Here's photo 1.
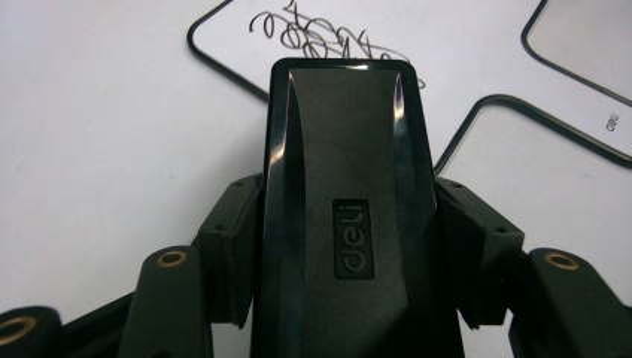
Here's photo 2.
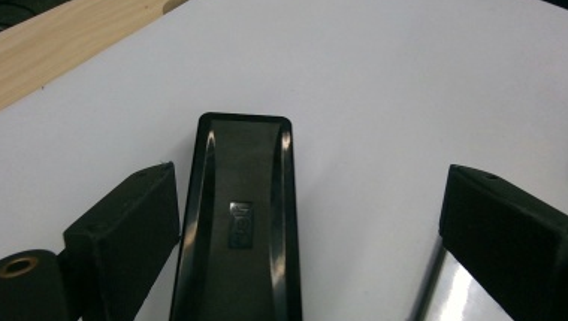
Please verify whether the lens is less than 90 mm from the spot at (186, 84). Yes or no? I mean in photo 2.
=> no
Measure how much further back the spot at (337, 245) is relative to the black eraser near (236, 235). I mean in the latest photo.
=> 33 mm
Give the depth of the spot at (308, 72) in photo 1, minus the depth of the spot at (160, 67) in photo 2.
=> -134 mm
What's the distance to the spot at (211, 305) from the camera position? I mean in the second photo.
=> 123 mm
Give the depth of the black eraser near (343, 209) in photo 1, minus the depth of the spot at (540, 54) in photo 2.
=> -220 mm
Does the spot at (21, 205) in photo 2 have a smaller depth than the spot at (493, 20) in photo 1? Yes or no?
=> yes
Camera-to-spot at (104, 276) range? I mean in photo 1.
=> 133 mm
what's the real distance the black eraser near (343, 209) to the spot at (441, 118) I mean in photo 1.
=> 117 mm
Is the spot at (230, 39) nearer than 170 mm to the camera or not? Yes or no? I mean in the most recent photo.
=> no
